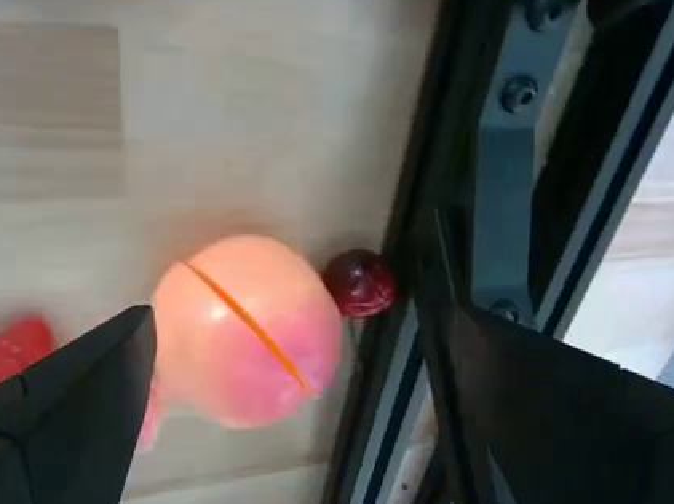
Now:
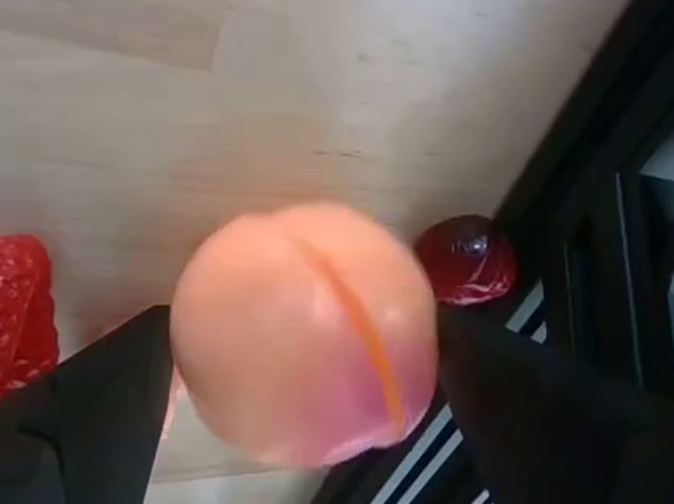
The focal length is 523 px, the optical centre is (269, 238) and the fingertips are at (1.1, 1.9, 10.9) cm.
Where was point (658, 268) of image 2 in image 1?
[464, 273]
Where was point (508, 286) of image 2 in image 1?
[390, 300]
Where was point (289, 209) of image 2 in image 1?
[198, 253]
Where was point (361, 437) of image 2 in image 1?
[275, 399]
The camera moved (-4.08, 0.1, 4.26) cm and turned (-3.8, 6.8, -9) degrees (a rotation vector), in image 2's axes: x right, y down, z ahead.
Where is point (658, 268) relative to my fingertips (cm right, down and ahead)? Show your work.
In image 1: (464, 273)
Lens distortion: small
Without the rotation = (464, 273) rotated by (3.8, -6.8, 9) degrees = (391, 262)
Parallax in x = 391 − 658 = -267 px
Pixels from centre = 391 − 269 = 122 px
Depth = (focal length × move right − pixels from centre × move ahead) ÷ parallax = (523 × (-4.08) − 122 × 4.26) ÷ (-267) = (-2133.84 − 519.72) ÷ (-267) = -2653.56 ÷ (-267) = 9.9 cm
Right of the camera = (x − centre x) × depth ÷ focal length = (658 − 269) × 9.9 ÷ 523 = 7.4 cm
Down from the camera = (y − centre y) × depth ÷ focal length = (268 − 238) × 9.9 ÷ 523 = 0.6 cm
From the fingertips = (right, down, depth) − fingertips = (7.4, 0.6, 9.9) − (1.1, 1.9, 10.9) = (6.3, -1.3, -1.0) cm
Would the fingertips close on that exact spot? no
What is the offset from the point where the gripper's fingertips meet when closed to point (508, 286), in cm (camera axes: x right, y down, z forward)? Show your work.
In image 1: (390, 300)
Lens distortion: small
Without the rotation = (390, 300) rotated by (3.8, -6.8, 9) degrees = (318, 277)
Parallax in x = 318 − 508 = -190 px
Pixels from centre = 318 − 269 = 49 px
Depth = (focal length × move right − pixels from centre × move ahead) ÷ parallax = (523 × (-4.08) − 49 × 4.26) ÷ (-190) = (-2133.84 − 208.74) ÷ (-190) = -2342.58 ÷ (-190) = 12.3 cm
Right of the camera = (x − centre x) × depth ÷ focal length = (508 − 269) × 12.3 ÷ 523 = 5.6 cm
Down from the camera = (y − centre y) × depth ÷ focal length = (286 − 238) × 12.3 ÷ 523 = 1.1 cm
From the fingertips = (right, down, depth) − fingertips = (5.6, 1.1, 12.3) − (1.1, 1.9, 10.9) = (4.5, -0.8, 1.4) cm
Would the fingertips close on that exact spot? no
